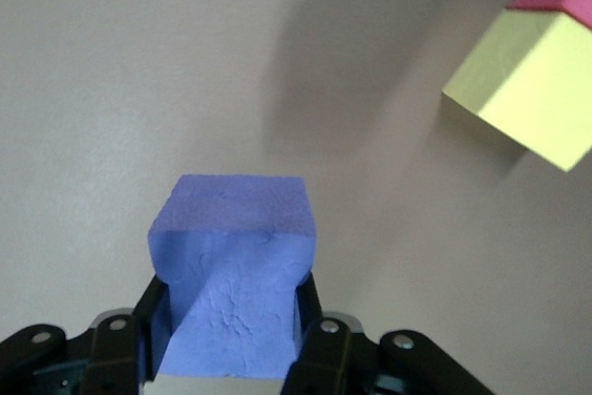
After mirroring the image left-to-right, which would appear higher, the purple-blue block located at (231, 237) or the yellow block located at (525, 78)?
the yellow block
For a viewer looking at a mirror reflection of this photo, which item sits on the left-hand side, the yellow block located at (525, 78) or the purple-blue block located at (231, 237)?
the yellow block
If a push sent the purple-blue block located at (231, 237) sliding away from the yellow block located at (525, 78), which direction would it head from the camera's viewpoint, left or right?
left
